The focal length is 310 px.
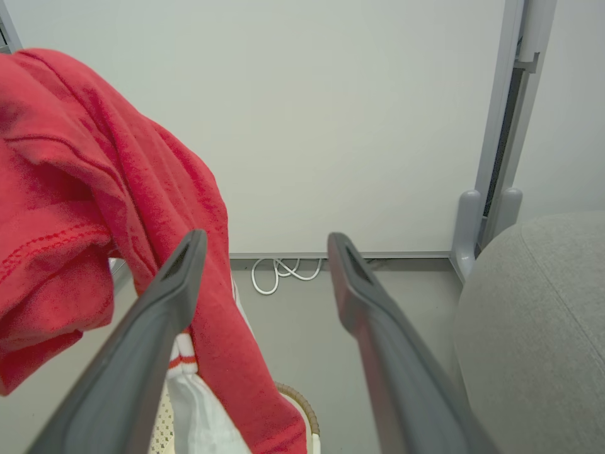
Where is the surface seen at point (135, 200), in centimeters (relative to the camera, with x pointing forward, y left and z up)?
(11.4, 6.6, 1.1)

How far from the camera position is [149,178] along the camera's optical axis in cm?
11.7

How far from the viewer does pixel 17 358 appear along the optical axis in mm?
91

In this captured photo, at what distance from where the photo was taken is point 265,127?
0.65 meters

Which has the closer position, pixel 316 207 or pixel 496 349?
pixel 496 349

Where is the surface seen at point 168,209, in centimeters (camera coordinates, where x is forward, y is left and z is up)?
(11.9, 5.4, 0.7)

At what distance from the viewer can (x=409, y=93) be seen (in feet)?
1.96

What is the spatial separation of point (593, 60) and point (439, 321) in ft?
1.82

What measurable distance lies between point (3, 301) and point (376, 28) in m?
0.63

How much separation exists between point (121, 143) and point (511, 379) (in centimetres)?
40.1

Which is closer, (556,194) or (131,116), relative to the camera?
(131,116)

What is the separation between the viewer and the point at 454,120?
2.028 feet

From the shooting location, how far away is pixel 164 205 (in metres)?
0.12

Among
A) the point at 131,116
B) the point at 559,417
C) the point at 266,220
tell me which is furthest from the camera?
the point at 266,220

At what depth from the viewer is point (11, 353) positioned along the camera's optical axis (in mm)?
88

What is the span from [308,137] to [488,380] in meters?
0.51

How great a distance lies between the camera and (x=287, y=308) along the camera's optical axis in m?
0.77

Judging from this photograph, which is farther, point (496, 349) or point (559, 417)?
point (496, 349)

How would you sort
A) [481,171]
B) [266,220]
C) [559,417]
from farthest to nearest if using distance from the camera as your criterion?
[266,220], [481,171], [559,417]

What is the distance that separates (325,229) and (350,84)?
13.20 inches

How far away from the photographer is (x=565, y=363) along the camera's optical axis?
0.27 m

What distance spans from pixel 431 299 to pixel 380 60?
0.54 m

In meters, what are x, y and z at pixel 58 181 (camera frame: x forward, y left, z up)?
(0.096, 0.084, 0.016)
